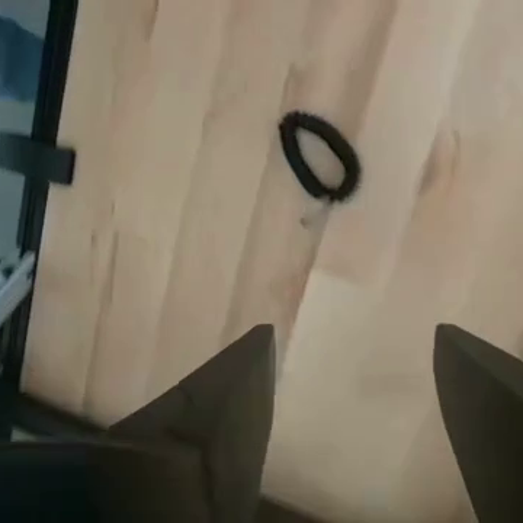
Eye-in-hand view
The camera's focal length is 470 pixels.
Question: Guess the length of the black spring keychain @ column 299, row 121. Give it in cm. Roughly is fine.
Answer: ~6 cm

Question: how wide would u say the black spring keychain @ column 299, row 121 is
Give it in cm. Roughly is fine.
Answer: ~4 cm

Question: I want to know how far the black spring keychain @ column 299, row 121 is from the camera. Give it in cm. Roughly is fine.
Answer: ~28 cm

